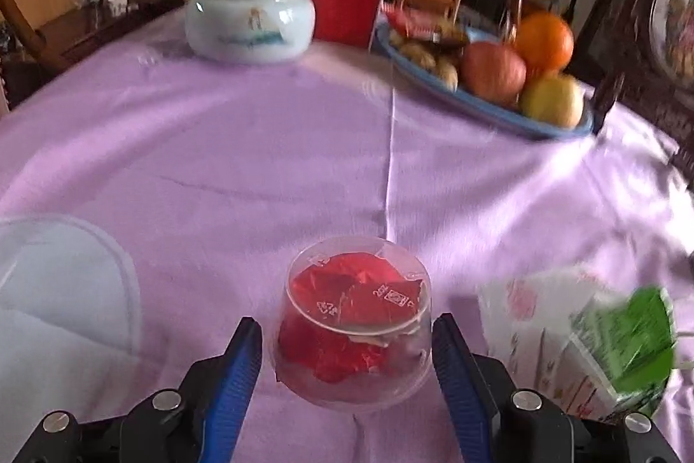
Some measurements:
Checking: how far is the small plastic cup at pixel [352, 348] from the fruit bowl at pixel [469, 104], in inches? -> 13in
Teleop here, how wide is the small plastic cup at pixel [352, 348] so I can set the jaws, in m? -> 0.05m
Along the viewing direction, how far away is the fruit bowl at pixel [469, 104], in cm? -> 38cm
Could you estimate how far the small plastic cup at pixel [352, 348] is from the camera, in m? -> 0.10m
